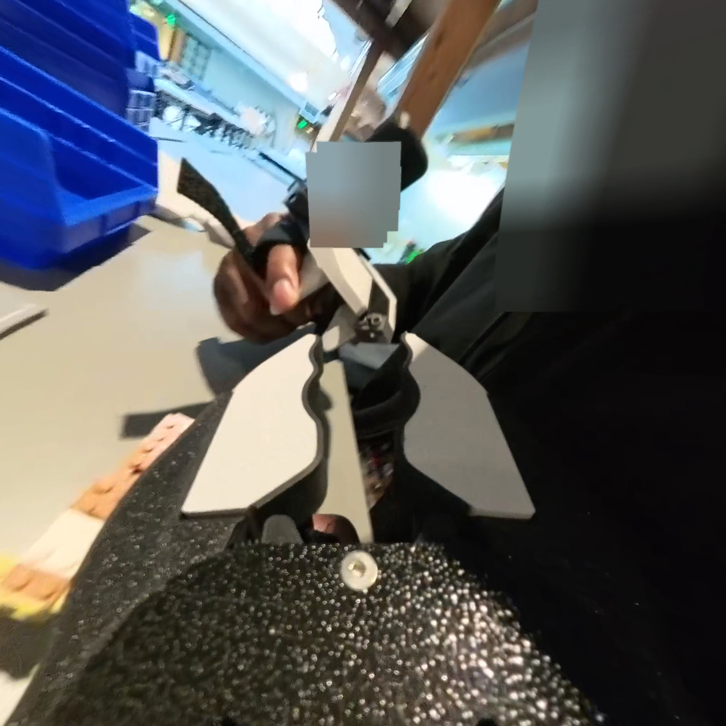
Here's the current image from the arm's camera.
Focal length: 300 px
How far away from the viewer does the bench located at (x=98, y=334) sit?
224 millimetres

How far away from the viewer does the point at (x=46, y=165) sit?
197 millimetres

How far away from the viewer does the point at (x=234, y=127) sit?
4558 millimetres

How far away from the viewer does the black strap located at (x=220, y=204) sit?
160 millimetres

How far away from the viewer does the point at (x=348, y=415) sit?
317 millimetres

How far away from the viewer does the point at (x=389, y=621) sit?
44 millimetres

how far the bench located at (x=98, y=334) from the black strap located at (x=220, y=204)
149 millimetres

